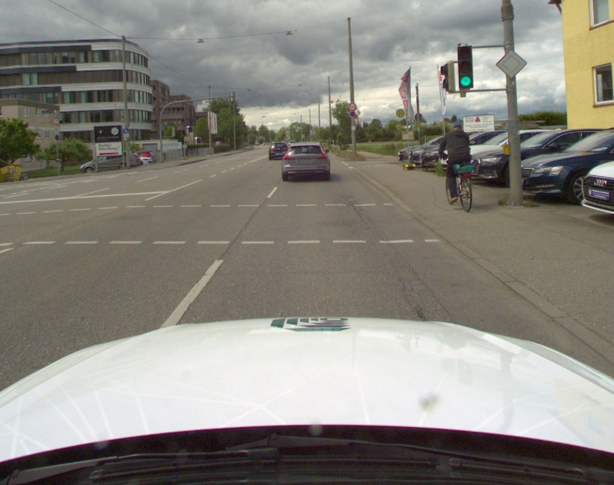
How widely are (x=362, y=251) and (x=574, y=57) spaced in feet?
65.9

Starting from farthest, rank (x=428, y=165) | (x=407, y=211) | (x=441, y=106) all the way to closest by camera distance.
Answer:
(x=441, y=106) > (x=428, y=165) > (x=407, y=211)

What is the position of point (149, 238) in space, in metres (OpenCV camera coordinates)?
(-2.58, -0.09, 7.86)

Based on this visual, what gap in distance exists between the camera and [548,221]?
24.8 feet

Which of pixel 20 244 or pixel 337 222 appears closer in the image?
pixel 20 244

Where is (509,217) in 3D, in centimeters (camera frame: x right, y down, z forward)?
(341, -44, 808)

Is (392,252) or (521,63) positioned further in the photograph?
(521,63)

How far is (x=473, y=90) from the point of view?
8.96 metres

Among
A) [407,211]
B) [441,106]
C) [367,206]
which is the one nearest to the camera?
[407,211]

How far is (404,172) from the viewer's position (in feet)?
59.6

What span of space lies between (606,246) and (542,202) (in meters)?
4.07

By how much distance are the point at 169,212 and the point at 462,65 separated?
6.91 meters

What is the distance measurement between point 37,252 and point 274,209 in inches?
202

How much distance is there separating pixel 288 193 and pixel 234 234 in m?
6.15

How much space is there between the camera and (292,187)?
16426mm

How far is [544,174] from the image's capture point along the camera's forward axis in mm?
9194

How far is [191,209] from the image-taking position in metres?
11.0

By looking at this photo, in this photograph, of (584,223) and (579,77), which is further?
(579,77)

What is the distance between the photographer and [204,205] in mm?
11748

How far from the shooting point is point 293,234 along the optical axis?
7906 millimetres

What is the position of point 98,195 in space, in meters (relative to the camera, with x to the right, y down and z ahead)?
(-7.02, -1.59, 15.88)

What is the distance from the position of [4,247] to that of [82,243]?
1.13 m

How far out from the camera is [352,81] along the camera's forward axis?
34.2m
